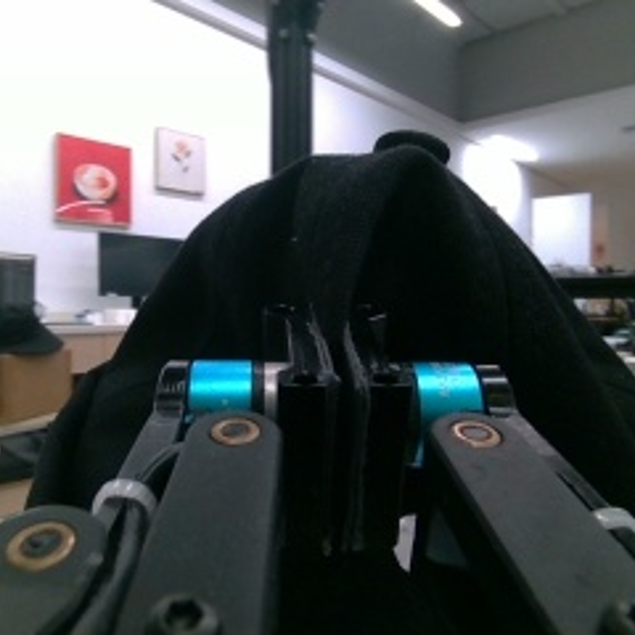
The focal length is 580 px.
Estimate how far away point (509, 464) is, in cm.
6.8
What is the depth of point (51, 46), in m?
3.219
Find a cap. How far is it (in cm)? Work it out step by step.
Position in the image: (6, 329)
Edge pixels: (0, 306), (7, 353)
Size in pixels = √((7 − 0)² + (353 − 306)²) = 48 px
Physical size ≈ 13.5 cm
Distance from the camera = focal length × physical size / size in pixels = 580 × 13.5 / 48 = 163.1 cm
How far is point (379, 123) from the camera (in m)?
5.139
